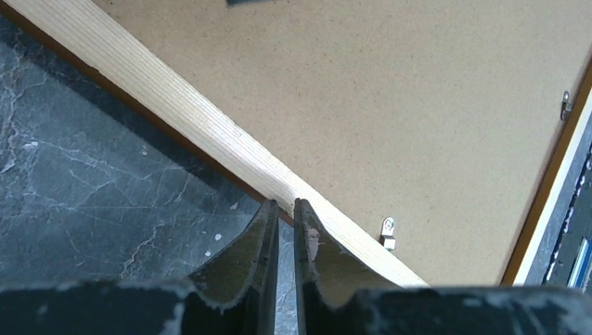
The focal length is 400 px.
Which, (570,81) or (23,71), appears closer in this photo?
(23,71)

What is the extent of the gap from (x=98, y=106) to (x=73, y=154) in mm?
17

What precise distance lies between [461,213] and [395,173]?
0.214 ft

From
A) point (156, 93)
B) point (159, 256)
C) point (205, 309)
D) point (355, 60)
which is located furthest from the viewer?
point (355, 60)

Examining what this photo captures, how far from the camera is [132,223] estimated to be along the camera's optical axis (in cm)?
13.9

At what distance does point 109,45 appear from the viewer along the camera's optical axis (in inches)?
4.37

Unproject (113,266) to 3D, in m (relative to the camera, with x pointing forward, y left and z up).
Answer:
(0.137, 0.063, -0.034)

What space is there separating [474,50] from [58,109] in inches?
8.35

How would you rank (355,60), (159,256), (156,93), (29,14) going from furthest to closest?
(355,60), (159,256), (156,93), (29,14)

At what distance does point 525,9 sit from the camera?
25.7 cm

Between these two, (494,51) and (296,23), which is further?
(494,51)

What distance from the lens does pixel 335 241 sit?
10.2cm

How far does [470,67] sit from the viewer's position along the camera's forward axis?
0.229 m

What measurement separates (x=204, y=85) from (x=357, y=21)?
0.259 ft

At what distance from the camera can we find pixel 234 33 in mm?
142

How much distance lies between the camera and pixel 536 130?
281mm

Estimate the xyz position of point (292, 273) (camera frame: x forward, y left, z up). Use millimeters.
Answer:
(182, 2, -48)

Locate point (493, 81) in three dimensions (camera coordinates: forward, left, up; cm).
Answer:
(24.3, -12.0, 5.3)

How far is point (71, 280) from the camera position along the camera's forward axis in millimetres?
130

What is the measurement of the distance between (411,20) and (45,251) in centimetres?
18.3

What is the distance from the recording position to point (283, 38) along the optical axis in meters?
0.155

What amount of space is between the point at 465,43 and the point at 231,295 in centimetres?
21.0

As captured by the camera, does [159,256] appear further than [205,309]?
Yes
